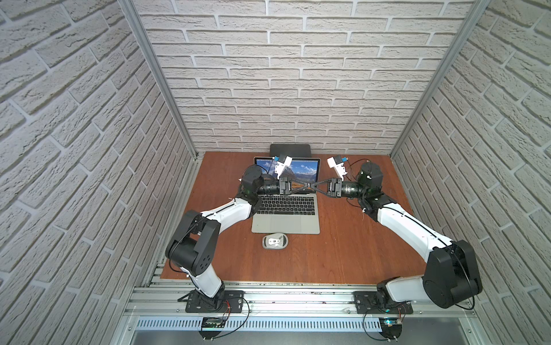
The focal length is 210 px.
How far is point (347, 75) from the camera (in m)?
0.910
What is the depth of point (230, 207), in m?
0.599
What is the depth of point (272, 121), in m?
1.096
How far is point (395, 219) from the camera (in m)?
0.553
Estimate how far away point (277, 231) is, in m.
0.922
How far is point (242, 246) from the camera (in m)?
0.890
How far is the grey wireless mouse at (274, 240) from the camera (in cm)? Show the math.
Endpoints: (261, 240), (288, 240)
Real span: about 11.3 cm
Apparent span = 288 - 261 = 27 px
Depth = focal length * real span / apparent span = 210 * 11.3 / 27 = 87.9 cm
